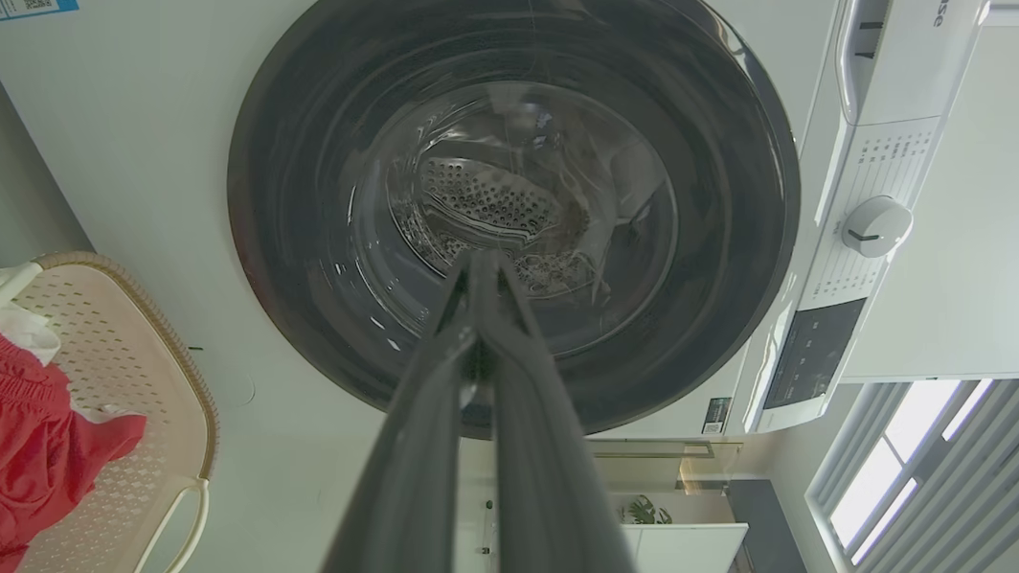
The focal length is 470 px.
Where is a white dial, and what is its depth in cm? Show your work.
Pixel: (875, 226)
Endpoints: (859, 253), (894, 198)
Size in the image = √((894 − 859)² + (253 − 198)²) = 65 px
Physical size ≈ 5.8 cm
Distance = focal length × physical size / size in the image = 470 × 5.8 / 65 = 41.9 cm
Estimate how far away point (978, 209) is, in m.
0.44
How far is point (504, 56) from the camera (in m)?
0.34
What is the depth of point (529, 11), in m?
0.32
